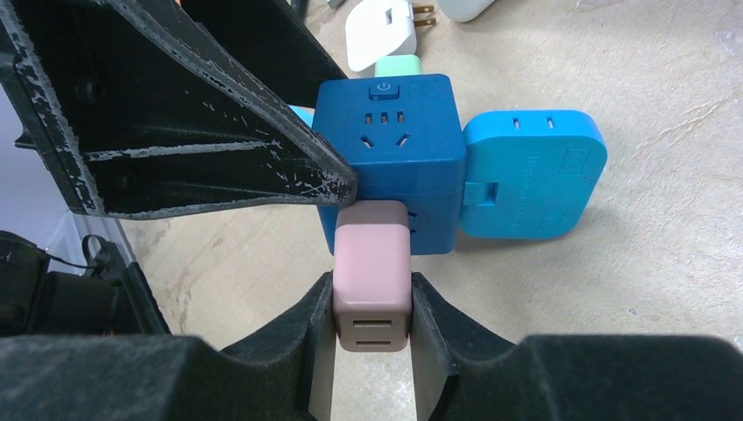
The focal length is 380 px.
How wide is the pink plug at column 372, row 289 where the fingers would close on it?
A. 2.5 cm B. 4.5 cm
A
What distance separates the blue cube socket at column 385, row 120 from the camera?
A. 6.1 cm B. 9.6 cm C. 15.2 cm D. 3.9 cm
C
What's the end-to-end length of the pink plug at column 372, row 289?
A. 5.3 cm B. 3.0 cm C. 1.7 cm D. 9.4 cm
A
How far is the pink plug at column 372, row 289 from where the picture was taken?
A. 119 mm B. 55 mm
A
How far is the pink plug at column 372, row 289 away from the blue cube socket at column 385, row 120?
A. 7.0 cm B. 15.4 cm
A
